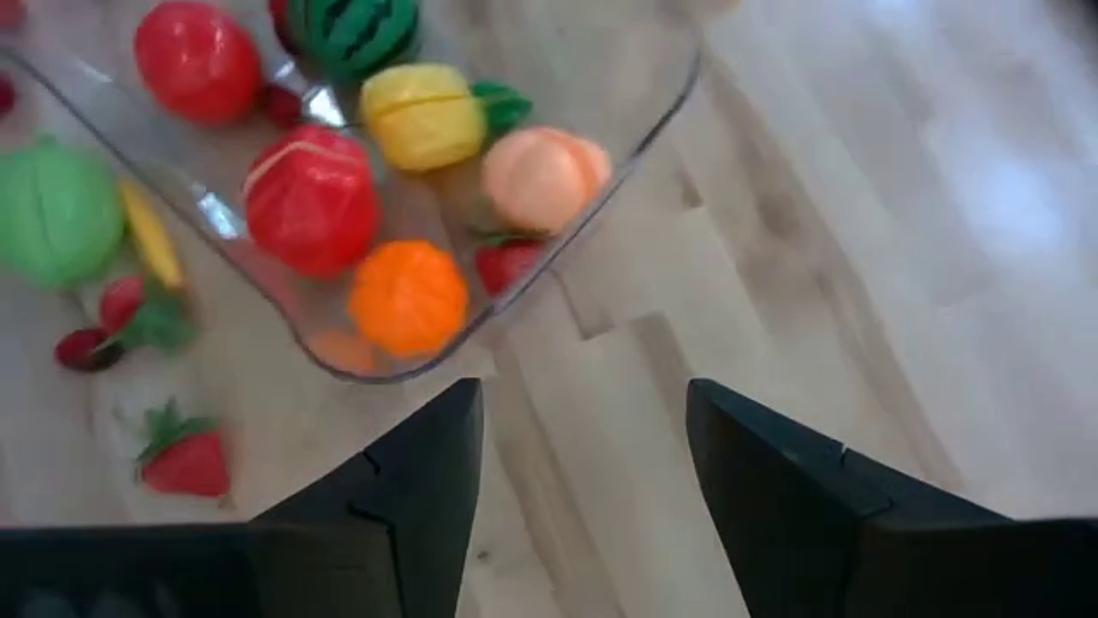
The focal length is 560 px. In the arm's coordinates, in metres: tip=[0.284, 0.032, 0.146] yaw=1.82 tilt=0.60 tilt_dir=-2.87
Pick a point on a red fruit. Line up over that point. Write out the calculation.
Red fruit: at (311, 198)
Where the gripper would land: (575, 427)
Gap right in the image ≈ -0.110 m
Gap up in the image ≈ 0.090 m
Image right, in the arm's axes = (cos(yaw), sin(yaw)) = (cos(1.82), sin(1.82)) = (-0.247, 0.969)
Image up, in the arm's axes = (-sin(yaw), cos(yaw)) = (-0.969, -0.247)
Move = gap right · image right + gap up · image up = -0.110 · (-0.247, 0.969) + 0.090 · (-0.969, -0.247) = (-0.060, -0.129) m
New position = tip + move = (0.284, 0.032) + (-0.060, -0.129) = (0.224, -0.097) m
Distance to move = √((-0.060)² + (-0.129)²) = 0.142 m
Lined up before the move (within 0.02 m)? 0.142 ≥ 0.02, so no
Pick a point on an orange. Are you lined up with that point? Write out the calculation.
Orange: at (409, 297)
Where the gripper would land: (575, 427)
Gap right in the image ≈ -0.071 m
Gap up in the image ≈ 0.052 m
Image right, in the arm's axes = (cos(yaw), sin(yaw)) = (cos(1.82), sin(1.82)) = (-0.247, 0.969)
Image up, in the arm's axes = (-sin(yaw), cos(yaw)) = (-0.969, -0.247)
Move = gap right · image right + gap up · image up = -0.071 · (-0.247, 0.969) + 0.052 · (-0.969, -0.247) = (-0.033, -0.082) m
New position = tip + move = (0.284, 0.032) + (-0.033, -0.082) = (0.251, -0.050) m
Distance to move = √((-0.033)² + (-0.082)²) = 0.088 m
Lined up (within 0.02 m)? 0.088 ≥ 0.02, so no
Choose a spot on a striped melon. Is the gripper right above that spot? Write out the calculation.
Striped melon: at (352, 33)
Where the gripper would land: (575, 427)
Gap right in the image ≈ -0.103 m
Gap up in the image ≈ 0.175 m
Image right, in the arm's axes = (cos(yaw), sin(yaw)) = (cos(1.82), sin(1.82)) = (-0.247, 0.969)
Image up, in the arm's axes = (-sin(yaw), cos(yaw)) = (-0.969, -0.247)
Move = gap right · image right + gap up · image up = -0.103 · (-0.247, 0.969) + 0.175 · (-0.969, -0.247) = (-0.144, -0.143) m
New position = tip + move = (0.284, 0.032) + (-0.144, -0.143) = (0.140, -0.111) m
Distance to move = √((-0.144)² + (-0.143)²) = 0.203 m
Lined up (within 0.02 m)? 0.203 ≥ 0.02, so no
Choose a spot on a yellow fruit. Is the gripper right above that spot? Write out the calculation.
Yellow fruit: at (421, 110)
Where the gripper would land: (575, 427)
Gap right in the image ≈ -0.069 m
Gap up in the image ≈ 0.136 m
Image right, in the arm's axes = (cos(yaw), sin(yaw)) = (cos(1.82), sin(1.82)) = (-0.247, 0.969)
Image up, in the arm's axes = (-sin(yaw), cos(yaw)) = (-0.969, -0.247)
Move = gap right · image right + gap up · image up = -0.069 · (-0.247, 0.969) + 0.136 · (-0.969, -0.247) = (-0.115, -0.100) m
New position = tip + move = (0.284, 0.032) + (-0.115, -0.100) = (0.169, -0.068) m
Distance to move = √((-0.115)² + (-0.100)²) = 0.152 m
Lined up (within 0.02 m)? 0.152 ≥ 0.02, so no
